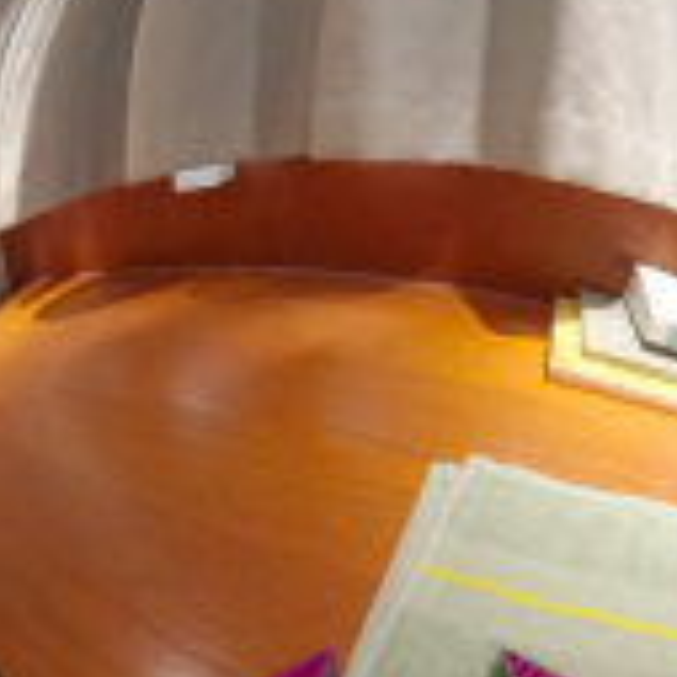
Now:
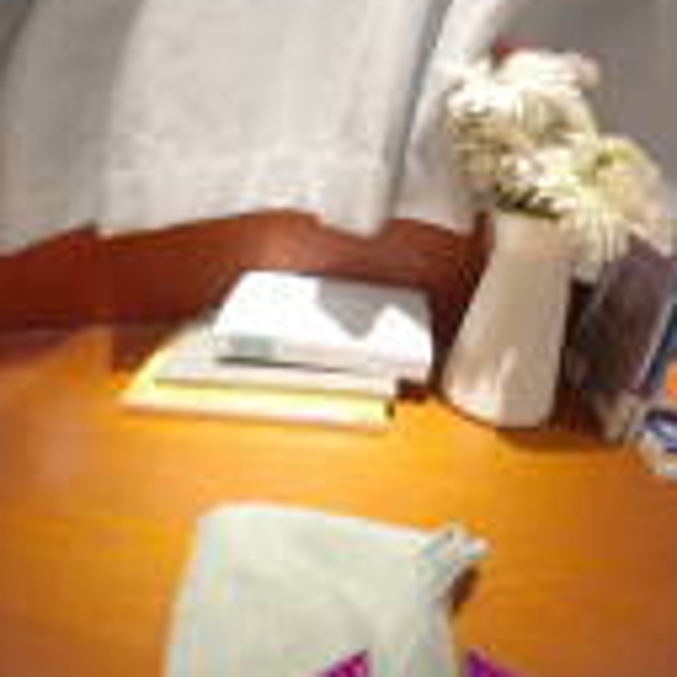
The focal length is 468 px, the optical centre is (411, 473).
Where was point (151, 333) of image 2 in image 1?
[511, 301]
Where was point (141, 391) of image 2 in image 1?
[568, 360]
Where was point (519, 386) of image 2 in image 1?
out of view
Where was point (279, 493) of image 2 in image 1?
out of view
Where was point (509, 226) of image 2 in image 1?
out of view
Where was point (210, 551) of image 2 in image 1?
out of view
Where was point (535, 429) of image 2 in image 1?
out of view
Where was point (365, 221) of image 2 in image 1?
out of view
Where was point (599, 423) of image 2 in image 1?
out of view
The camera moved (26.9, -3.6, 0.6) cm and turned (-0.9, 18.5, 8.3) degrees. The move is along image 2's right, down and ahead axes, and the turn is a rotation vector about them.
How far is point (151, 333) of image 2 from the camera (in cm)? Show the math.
Same point in image 1: (511, 301)
Lens distortion: too large to triangulate
Depth ~ 54.7 cm
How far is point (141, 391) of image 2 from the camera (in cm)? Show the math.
Same point in image 1: (568, 360)
Lens distortion: too large to triangulate
Depth ~ 41.4 cm
